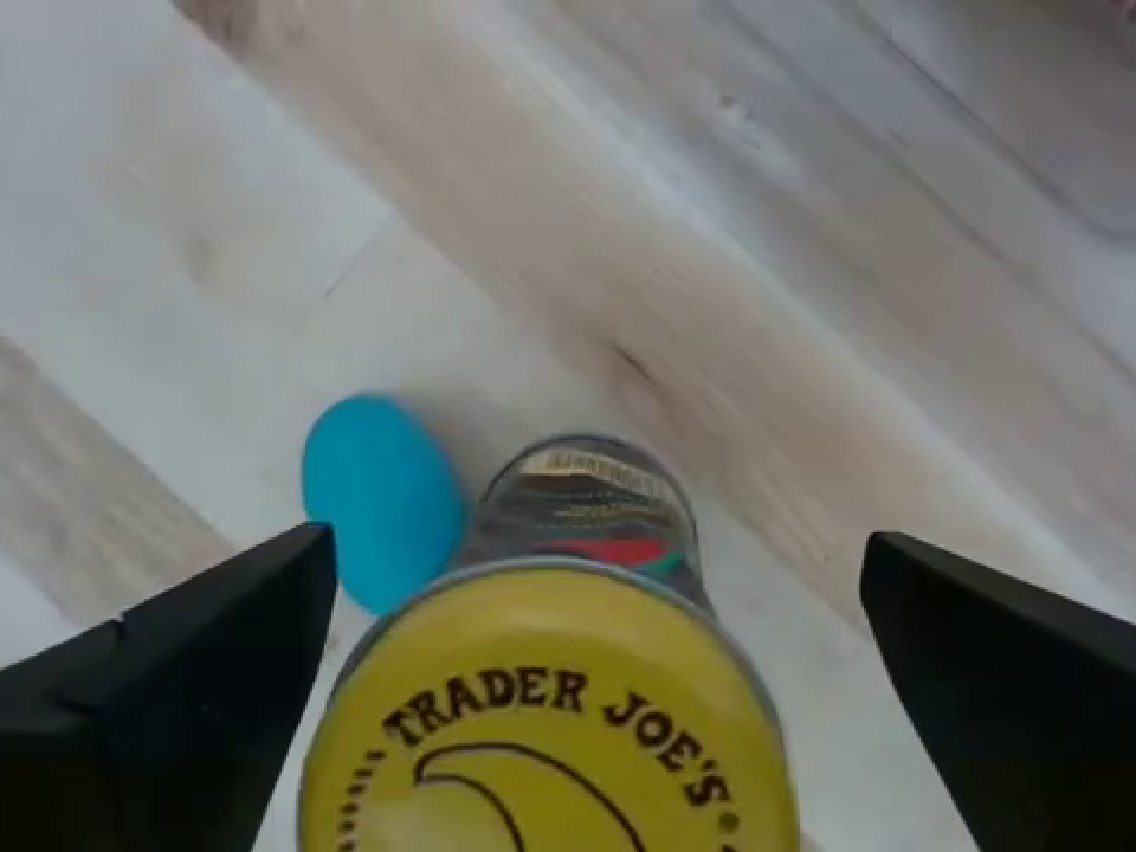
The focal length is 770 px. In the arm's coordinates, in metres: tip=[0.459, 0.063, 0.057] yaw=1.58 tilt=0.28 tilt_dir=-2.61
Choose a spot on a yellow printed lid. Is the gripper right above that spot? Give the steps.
Yellow printed lid: pixel (550, 720)
Going straight down, the gripper lands at: (608, 561)
Offset right in the picture ~ -0.002 m
Offset up in the picture ~ 0.000 m
Picture right, in the arm's axes = (cos(yaw), sin(yaw)) = (cos(1.58), sin(1.58)) = (-0.009, 1.000)
Picture up, in the arm's axes = (-sin(yaw), cos(yaw)) = (-1.000, -0.009)
Move = offset right * picture right + offset up * picture up = -0.002 * (-0.009, 1.000) + 0.000 * (-1.000, -0.009) = (0.000, -0.002) m
Target = tip + move = (0.459, 0.063) + (0.000, -0.002) = (0.459, 0.061) m
Distance to move = sqrt(0.000**2 + (-0.002)**2) = 0.002 m
Lined up (within 0.02 m)? 0.002 < 0.02, so yes
